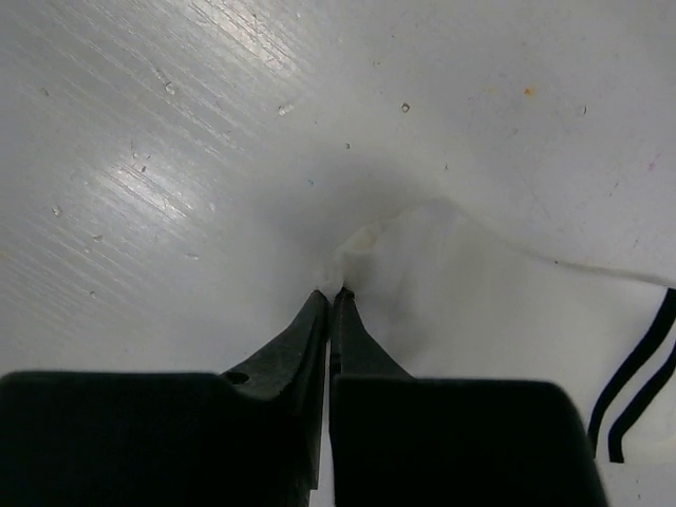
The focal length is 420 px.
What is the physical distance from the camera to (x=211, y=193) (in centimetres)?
13.7

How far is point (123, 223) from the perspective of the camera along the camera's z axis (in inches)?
5.37

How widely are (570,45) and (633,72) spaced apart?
0.084ft

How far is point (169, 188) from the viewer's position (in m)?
0.135

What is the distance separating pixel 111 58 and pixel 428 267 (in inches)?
4.84

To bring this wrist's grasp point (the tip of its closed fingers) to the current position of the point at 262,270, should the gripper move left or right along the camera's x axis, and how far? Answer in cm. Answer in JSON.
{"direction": "left", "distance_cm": 2.4}

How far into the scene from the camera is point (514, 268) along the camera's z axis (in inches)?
6.19

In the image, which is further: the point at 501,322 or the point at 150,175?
the point at 501,322

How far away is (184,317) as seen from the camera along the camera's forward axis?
0.147 meters

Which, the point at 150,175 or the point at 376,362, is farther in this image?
the point at 150,175

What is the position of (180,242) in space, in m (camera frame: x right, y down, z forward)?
(-0.056, -0.003, 0.140)

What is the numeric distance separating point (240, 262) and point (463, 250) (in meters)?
0.080

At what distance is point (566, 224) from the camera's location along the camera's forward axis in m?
0.155

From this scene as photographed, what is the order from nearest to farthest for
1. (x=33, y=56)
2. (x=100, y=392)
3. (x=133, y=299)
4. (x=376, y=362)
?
(x=100, y=392) → (x=376, y=362) → (x=33, y=56) → (x=133, y=299)

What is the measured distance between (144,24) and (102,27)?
1.2 centimetres

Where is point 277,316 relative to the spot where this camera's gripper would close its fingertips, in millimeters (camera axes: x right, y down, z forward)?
(-20, 5, 2)

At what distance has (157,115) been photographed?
0.129m

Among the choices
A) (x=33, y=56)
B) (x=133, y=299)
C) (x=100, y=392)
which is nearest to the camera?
(x=100, y=392)

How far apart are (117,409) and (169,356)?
129 millimetres

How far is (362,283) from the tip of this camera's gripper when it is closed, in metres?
0.013

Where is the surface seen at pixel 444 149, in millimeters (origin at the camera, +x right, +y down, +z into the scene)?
(33, -35, 142)

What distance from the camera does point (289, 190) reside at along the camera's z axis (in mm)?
140

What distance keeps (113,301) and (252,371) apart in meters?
0.090

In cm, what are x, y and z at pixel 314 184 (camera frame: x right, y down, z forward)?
(-1.1, -2.3, 14.0)

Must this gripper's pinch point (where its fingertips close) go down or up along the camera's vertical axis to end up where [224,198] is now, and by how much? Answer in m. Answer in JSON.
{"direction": "up", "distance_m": 0.036}

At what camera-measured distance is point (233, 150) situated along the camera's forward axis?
5.30 inches

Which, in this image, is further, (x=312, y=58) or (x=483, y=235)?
(x=483, y=235)
